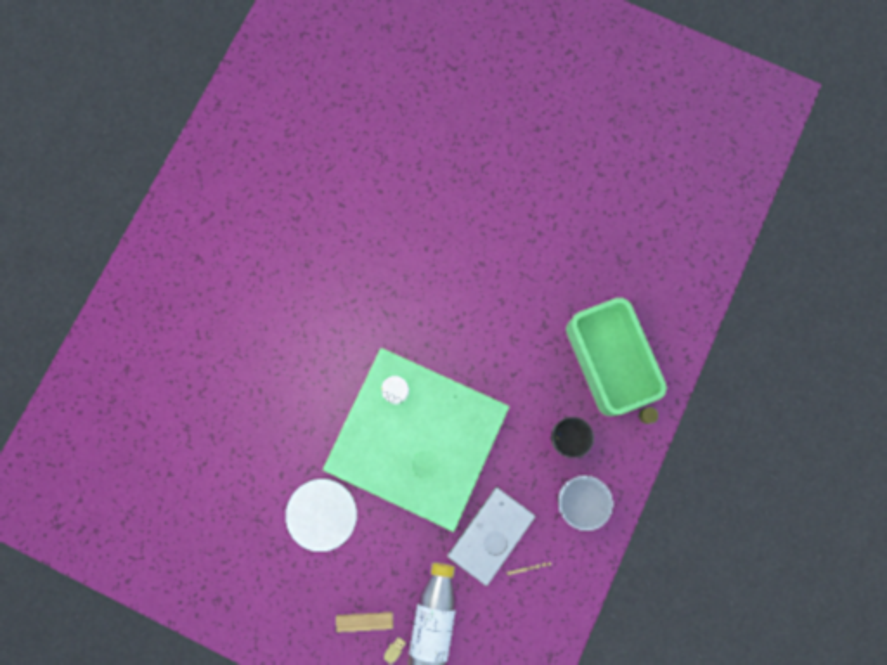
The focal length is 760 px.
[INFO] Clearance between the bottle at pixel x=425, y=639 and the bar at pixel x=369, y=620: 3.0 cm
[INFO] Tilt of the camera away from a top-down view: 9°
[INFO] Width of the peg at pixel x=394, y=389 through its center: 3.5 cm
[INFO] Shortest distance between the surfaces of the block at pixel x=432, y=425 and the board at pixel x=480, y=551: 1.4 cm
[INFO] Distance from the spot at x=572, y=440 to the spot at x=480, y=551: 20.0 cm
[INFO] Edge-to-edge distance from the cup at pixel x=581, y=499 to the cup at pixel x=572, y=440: 2.5 cm
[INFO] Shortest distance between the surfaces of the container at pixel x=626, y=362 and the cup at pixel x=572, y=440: 3.4 cm
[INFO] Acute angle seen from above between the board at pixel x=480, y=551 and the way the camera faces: 37°
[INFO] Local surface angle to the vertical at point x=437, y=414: 90°
